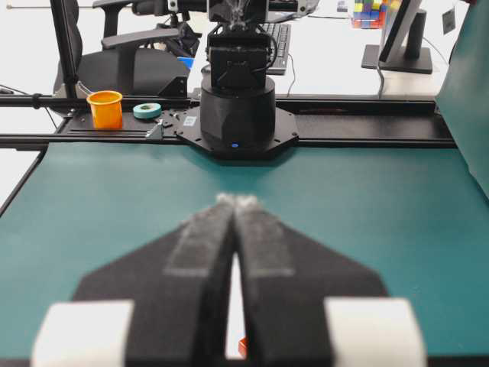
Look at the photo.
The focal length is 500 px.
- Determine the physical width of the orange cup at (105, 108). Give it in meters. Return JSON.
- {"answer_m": 0.051}
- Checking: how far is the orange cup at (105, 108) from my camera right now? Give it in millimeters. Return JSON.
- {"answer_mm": 846}
